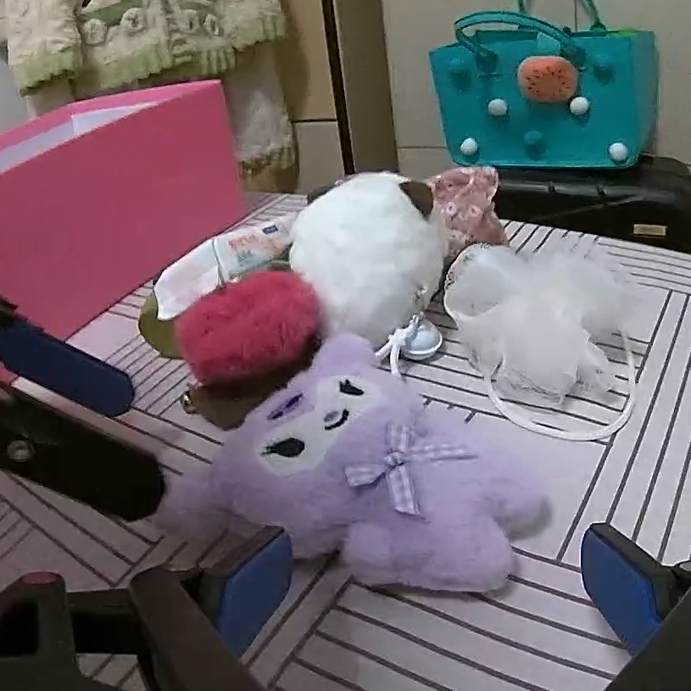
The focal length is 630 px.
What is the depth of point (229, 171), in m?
0.431
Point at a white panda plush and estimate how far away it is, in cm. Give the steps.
Position in the image: (370, 242)
Edge pixels: (339, 184), (407, 321)
Size in pixels = √((407 − 339)² + (321 − 184)²) = 153 px
True size ≈ 6.8 cm
Distance from the camera = focal length × true size ÷ size in pixels = 630 × 6.8 ÷ 153 = 28.0 cm
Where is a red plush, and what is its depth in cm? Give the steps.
Position in the image: (253, 325)
Edge pixels: (180, 352), (319, 302)
Size in pixels = √((319 − 180)² + (352 − 302)²) = 148 px
True size ≈ 6.0 cm
Distance from the camera = focal length × true size ÷ size in pixels = 630 × 6.0 ÷ 148 = 25.5 cm
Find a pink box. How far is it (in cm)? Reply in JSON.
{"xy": [73, 207], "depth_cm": 31.2}
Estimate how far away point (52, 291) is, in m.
0.314
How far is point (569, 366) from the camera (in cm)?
23.7
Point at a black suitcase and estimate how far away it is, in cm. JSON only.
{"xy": [653, 203], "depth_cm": 83.6}
